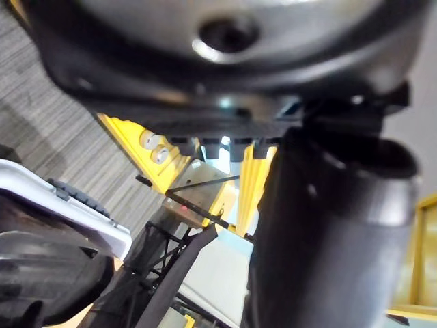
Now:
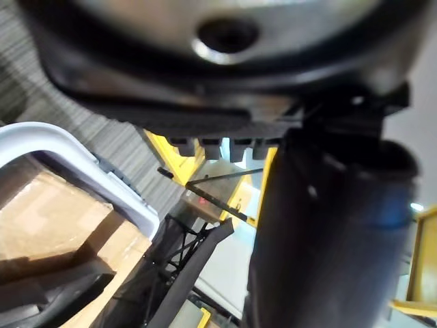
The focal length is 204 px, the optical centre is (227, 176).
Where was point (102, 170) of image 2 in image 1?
[60, 198]
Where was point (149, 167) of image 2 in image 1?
[126, 175]
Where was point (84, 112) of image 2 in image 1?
[51, 123]
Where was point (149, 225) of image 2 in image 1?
[120, 244]
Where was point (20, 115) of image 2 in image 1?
out of view
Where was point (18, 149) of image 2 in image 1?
out of view
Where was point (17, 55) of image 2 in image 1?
out of view
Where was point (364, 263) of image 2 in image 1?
moved
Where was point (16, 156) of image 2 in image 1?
out of view
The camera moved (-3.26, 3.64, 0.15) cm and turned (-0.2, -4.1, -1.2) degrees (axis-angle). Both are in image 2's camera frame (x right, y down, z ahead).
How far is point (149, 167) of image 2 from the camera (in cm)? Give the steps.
In image 1: (126, 175)
Lens distortion: small
Without the rotation = (126, 175) rotated by (0.2, 4.1, 1.2) degrees = (144, 172)
Disparity in x = 144 - 149 = -5 px, too small to triangulate
Depth by eye: about 129.3 cm
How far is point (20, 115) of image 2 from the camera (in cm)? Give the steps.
In image 1: out of view, so can't triangulate
Depth by eye: about 60.9 cm
